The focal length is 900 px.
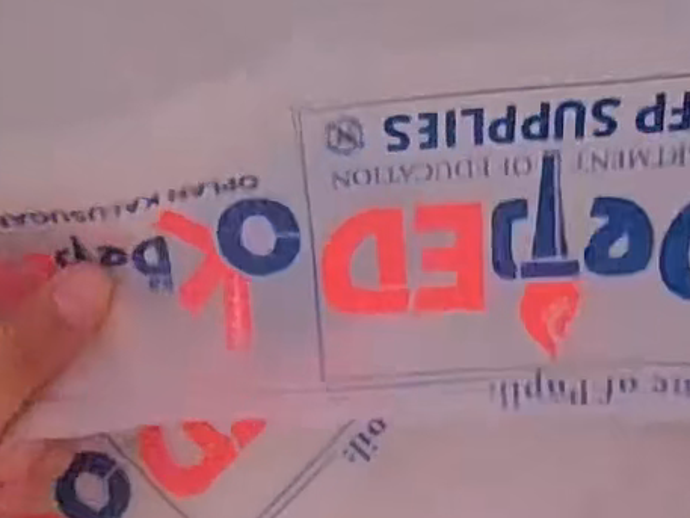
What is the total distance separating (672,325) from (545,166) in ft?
0.202

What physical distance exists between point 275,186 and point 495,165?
0.064 m

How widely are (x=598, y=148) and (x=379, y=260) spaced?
0.230 feet

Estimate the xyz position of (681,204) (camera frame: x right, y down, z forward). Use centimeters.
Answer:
(9.7, -1.6, 26.0)

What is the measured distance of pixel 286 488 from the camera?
0.290 m

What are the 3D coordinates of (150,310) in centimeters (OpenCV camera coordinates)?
(-5.9, 1.6, 27.1)

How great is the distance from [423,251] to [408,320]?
0.022 metres

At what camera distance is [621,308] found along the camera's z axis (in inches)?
10.58

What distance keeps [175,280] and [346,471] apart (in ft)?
0.274

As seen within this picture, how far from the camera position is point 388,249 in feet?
0.875

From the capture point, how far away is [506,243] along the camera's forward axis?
26.7cm

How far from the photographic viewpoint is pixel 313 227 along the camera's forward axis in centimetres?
26.6

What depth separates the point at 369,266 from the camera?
0.268 metres

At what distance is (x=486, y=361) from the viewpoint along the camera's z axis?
0.274 meters

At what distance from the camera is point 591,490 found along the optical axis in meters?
0.276

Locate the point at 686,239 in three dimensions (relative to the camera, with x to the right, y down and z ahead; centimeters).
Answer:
(9.9, -0.6, 26.2)

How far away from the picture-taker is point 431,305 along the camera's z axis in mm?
271
